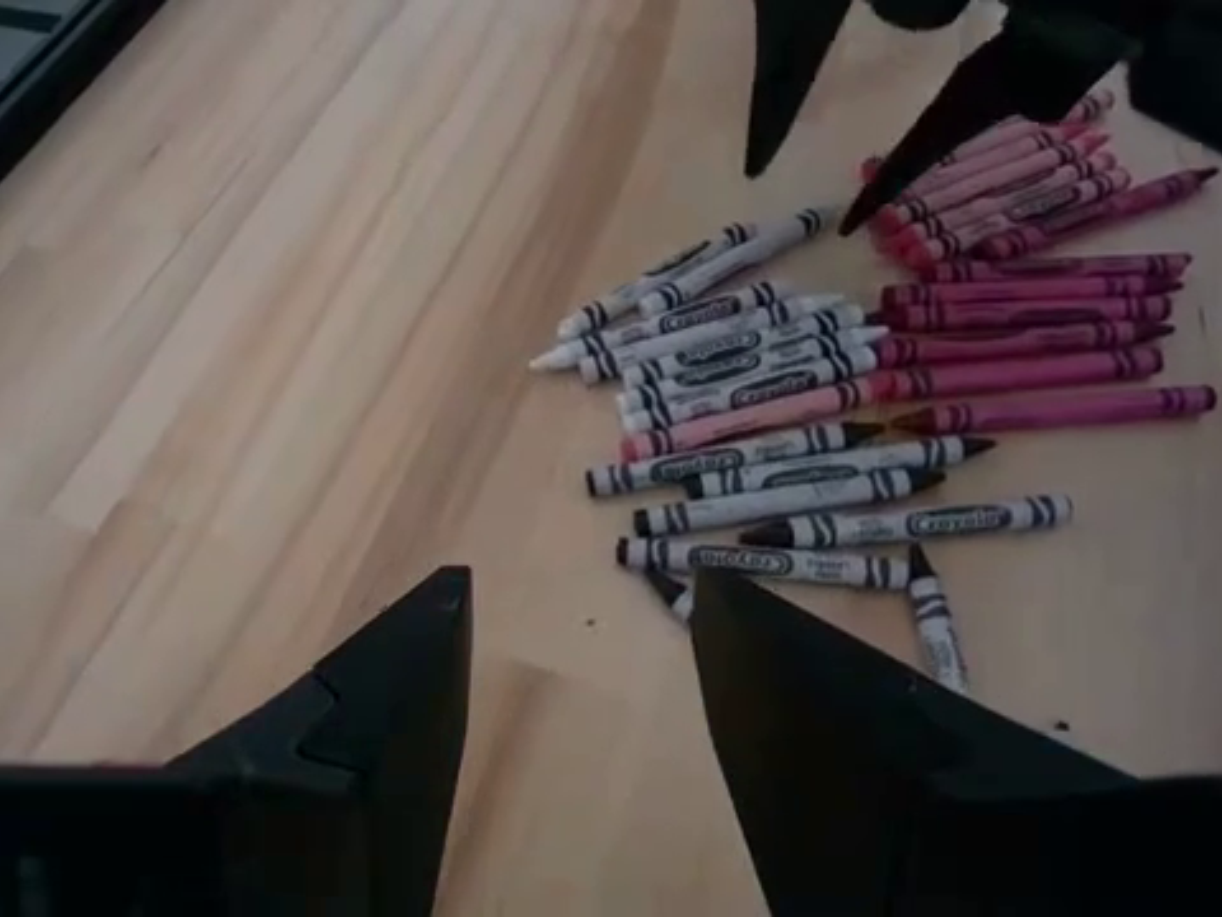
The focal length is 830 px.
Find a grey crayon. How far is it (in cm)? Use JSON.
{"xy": [614, 480], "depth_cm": 25.2}
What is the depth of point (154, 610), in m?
0.25
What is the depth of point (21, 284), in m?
0.33
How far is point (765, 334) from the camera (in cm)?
27.1
